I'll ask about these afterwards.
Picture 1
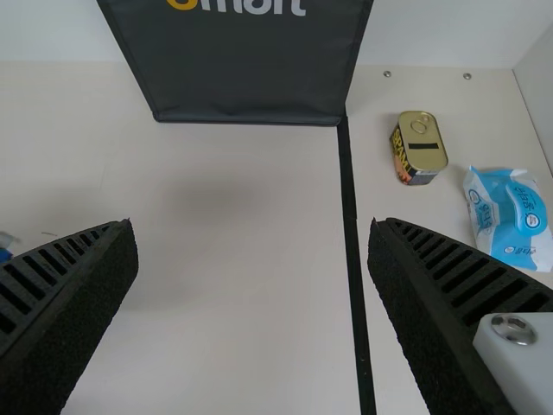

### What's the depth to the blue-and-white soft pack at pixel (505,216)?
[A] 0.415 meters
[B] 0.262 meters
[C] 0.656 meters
A

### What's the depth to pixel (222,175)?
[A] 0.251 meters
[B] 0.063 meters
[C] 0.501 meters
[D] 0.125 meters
C

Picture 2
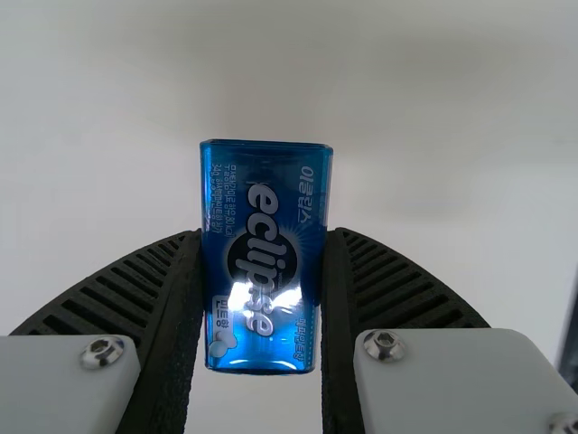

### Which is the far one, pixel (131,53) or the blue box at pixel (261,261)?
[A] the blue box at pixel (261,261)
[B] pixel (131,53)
B

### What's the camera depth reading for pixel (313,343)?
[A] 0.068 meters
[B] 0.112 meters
B

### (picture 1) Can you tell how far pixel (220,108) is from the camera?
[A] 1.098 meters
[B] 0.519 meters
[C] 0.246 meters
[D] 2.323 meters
B

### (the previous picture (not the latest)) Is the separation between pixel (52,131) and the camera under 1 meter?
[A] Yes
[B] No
A

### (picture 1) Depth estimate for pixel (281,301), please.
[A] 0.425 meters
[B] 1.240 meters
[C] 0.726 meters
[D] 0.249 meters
A

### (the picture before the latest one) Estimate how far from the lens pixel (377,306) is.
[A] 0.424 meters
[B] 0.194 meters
A

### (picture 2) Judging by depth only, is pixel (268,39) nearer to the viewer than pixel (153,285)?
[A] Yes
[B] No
B

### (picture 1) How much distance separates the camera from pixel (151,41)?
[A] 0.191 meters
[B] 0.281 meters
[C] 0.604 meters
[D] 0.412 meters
D

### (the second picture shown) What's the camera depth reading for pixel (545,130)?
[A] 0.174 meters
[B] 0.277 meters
A

